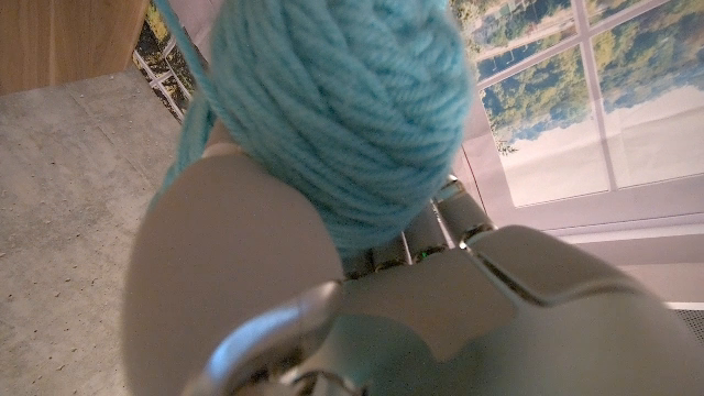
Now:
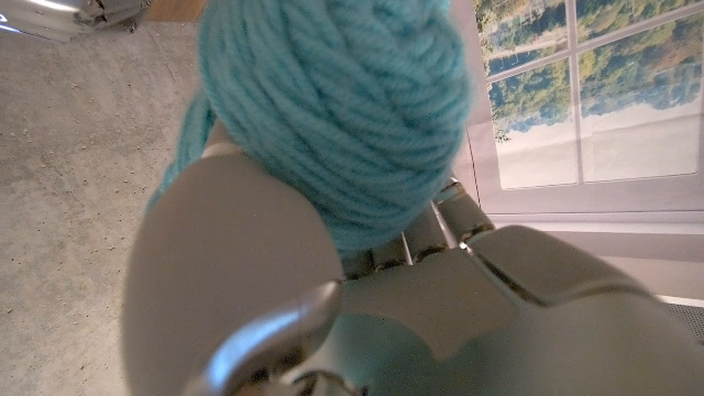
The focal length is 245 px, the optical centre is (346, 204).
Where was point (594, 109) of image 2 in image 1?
[621, 101]
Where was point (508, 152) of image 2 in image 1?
[517, 164]
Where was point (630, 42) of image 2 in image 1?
[660, 13]
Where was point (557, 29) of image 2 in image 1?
[559, 12]
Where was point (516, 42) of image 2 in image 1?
[508, 36]
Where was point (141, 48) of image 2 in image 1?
[62, 116]
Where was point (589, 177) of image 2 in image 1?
[623, 182]
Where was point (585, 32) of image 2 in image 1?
[598, 10]
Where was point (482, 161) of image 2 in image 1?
[486, 178]
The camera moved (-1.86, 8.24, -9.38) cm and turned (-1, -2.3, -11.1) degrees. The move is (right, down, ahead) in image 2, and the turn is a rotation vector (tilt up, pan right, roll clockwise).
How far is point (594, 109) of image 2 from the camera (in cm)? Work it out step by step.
Same point in image 1: (621, 101)
Lens distortion: small, but non-square pixels can throw off triangulation
Estimated depth ≈ 37.8 cm
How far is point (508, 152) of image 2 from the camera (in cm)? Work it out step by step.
Same point in image 1: (517, 164)
Lens distortion: small
Without the rotation = (517, 164) rotated by (1, 2.3, 11.1) degrees = (537, 194)
Disparity in y = 194 - 152 = 42 px
Pixels from centre = 194 - 204 = -10 px
Depth = (focal length * move down - pixels from centre * move ahead) / disparity = (245 * 8.24 - (-10) * (-9.38)) / 42 = (2018.8 - 93.8) / 42 = 1925 / 42 = 45.8 cm
